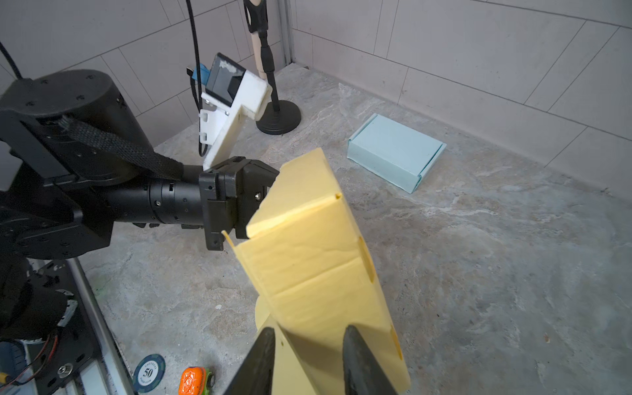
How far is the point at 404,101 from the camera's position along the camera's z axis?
57.7cm

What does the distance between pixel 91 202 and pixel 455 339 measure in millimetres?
432

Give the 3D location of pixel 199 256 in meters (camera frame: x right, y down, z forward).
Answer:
(-0.181, 0.070, 0.384)

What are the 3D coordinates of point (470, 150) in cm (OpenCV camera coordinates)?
(34.9, -12.2, 46.5)

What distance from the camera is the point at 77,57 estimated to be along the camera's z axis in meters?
0.44

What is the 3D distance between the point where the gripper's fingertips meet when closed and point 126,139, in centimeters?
18.4

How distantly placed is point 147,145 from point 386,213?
1.174 ft

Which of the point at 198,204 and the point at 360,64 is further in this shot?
the point at 360,64

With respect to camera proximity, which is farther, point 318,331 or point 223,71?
point 223,71

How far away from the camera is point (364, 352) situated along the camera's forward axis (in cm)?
7.7

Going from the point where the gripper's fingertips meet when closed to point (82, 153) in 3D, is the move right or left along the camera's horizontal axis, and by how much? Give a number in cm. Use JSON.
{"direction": "left", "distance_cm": 15.6}

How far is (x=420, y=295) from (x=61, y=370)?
498 millimetres

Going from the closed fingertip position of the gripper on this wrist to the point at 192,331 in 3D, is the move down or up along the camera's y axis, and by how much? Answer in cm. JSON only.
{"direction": "down", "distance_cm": 11.0}

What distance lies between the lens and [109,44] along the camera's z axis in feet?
1.50

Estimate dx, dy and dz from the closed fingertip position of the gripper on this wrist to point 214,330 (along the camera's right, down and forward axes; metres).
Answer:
(-0.128, 0.108, 0.225)

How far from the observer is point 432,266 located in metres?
0.35

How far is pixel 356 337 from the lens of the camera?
86 mm

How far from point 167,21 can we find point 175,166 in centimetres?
51.2

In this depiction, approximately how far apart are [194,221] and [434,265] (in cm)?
34.2

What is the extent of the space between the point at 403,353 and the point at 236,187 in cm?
28.7

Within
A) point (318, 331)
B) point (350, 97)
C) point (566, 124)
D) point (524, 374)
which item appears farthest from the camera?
point (350, 97)

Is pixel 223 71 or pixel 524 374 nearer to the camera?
pixel 223 71

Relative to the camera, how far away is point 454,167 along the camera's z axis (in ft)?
1.46

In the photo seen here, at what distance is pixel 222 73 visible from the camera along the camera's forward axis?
0.591ft

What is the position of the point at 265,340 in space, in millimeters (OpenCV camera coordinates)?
(-15, 45, 84)

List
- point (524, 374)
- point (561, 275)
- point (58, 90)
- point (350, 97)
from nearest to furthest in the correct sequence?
point (58, 90)
point (524, 374)
point (561, 275)
point (350, 97)

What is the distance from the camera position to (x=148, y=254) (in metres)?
0.39
